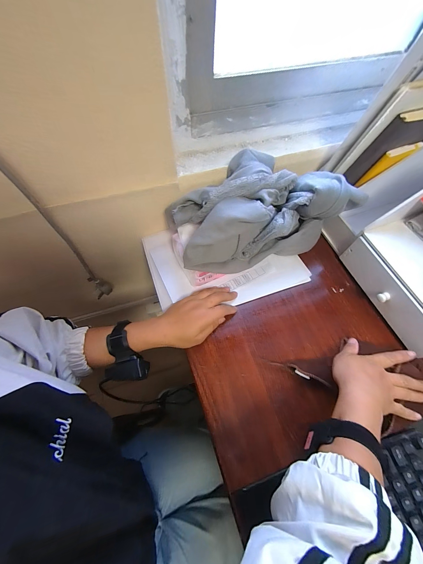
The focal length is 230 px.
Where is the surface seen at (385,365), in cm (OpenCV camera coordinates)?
(27.8, 13.3, 36.6)

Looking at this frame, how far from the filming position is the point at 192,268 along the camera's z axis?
1.321 feet

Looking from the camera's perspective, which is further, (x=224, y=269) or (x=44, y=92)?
(x=224, y=269)

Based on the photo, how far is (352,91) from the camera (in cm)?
44.6

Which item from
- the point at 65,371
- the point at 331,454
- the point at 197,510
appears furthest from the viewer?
the point at 197,510

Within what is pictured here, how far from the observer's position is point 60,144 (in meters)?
0.29

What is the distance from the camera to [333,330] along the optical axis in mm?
421

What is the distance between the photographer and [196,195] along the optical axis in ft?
1.29

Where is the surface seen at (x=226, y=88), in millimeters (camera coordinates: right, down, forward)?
(24, -313, 370)

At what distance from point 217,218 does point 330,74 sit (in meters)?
0.34

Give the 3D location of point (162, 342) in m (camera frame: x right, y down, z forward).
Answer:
(-0.081, 0.100, 0.376)

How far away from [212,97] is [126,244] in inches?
12.41

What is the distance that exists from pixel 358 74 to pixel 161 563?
3.200 feet

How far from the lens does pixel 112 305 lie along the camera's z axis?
70.9cm

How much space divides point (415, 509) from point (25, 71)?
26.51 inches

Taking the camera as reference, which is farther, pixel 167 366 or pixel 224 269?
pixel 167 366

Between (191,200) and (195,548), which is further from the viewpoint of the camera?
(195,548)

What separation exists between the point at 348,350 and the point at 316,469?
8.62 inches

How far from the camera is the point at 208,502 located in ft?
1.69

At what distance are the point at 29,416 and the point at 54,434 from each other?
1.25 inches

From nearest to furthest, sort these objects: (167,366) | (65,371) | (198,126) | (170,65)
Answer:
(170,65) → (65,371) → (198,126) → (167,366)

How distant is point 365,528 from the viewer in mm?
176

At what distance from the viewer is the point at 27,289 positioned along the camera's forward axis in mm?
520
